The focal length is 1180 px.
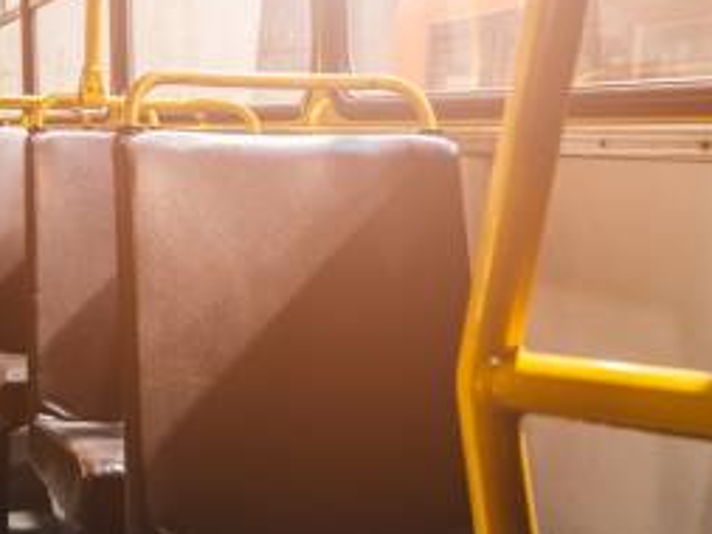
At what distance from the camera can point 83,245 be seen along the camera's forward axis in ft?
7.83

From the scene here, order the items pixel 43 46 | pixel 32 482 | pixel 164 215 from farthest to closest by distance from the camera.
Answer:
pixel 43 46 → pixel 32 482 → pixel 164 215

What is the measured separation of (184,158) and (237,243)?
144 millimetres

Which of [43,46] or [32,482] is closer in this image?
[32,482]

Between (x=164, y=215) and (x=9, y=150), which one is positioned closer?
(x=164, y=215)

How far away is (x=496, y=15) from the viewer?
2574 millimetres

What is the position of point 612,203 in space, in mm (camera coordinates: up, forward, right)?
(94, 1802, 364)

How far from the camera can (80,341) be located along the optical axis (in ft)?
7.71

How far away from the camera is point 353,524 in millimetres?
1724

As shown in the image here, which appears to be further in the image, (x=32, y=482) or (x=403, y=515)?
(x=32, y=482)

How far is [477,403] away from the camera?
2.28ft

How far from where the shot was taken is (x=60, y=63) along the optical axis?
6.33 m

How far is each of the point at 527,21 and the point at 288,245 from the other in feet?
3.44

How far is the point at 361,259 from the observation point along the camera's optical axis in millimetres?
1760

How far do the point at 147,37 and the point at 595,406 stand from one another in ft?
13.7

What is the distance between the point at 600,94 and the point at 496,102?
0.32m

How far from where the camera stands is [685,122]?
5.47 feet

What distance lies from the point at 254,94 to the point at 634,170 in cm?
231

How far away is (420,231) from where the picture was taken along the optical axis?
1.80 meters

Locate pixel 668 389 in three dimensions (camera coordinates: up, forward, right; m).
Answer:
(-0.06, 0.63, 0.15)

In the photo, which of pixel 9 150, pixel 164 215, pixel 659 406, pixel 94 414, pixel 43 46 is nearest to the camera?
pixel 659 406

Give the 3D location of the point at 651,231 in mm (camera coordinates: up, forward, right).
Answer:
(51, 1744, 405)

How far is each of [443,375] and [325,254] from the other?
0.83ft
